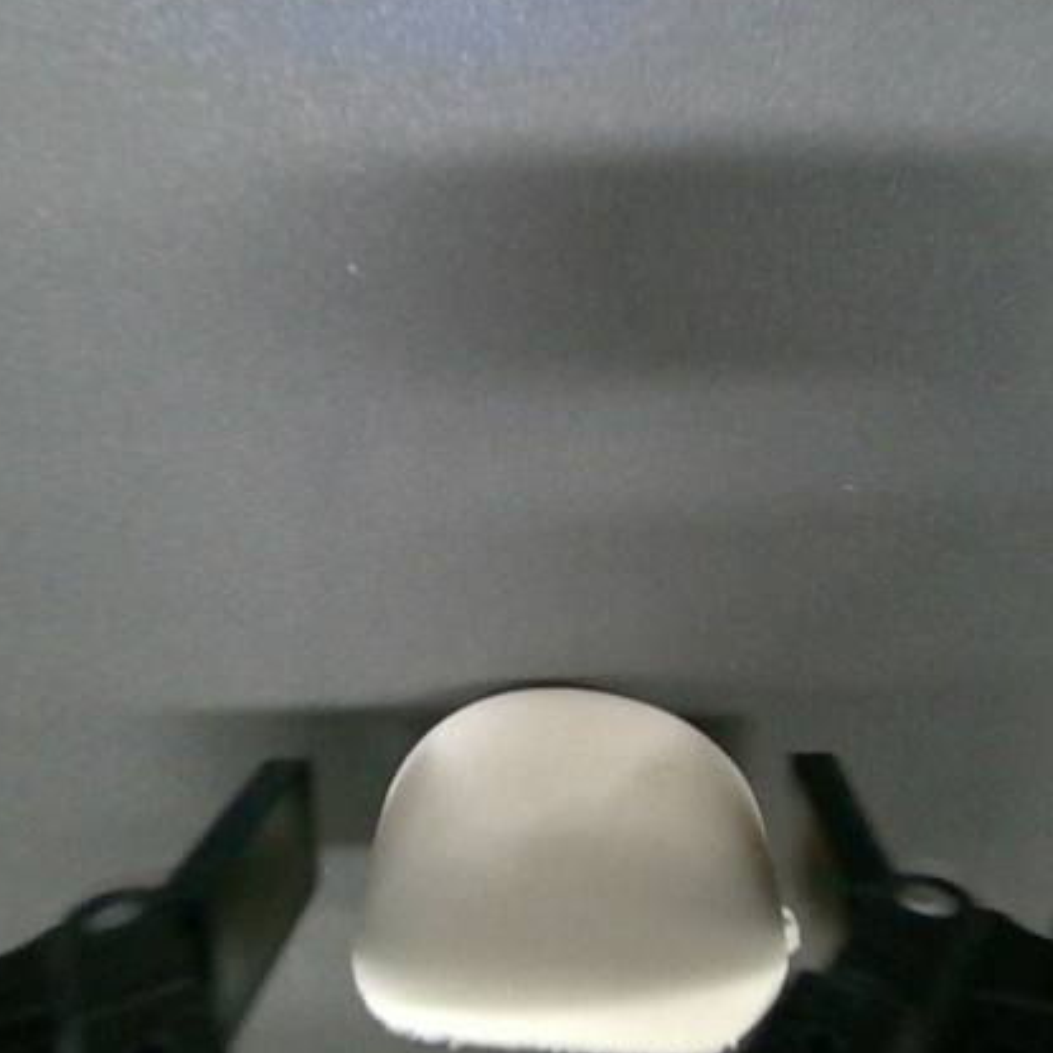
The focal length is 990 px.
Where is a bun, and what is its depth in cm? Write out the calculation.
Position in the image: (559, 894)
Edge pixels: (370, 855), (780, 888)
Apparent span = √((780 − 370)² + (888 − 855)²) = 411 px
Real span ≈ 5.9 cm
Depth = focal length × real span / apparent span = 990 × 5.9 / 411 = 14.2 cm
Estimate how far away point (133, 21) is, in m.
0.121
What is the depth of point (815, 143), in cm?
12.7
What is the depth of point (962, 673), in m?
0.154
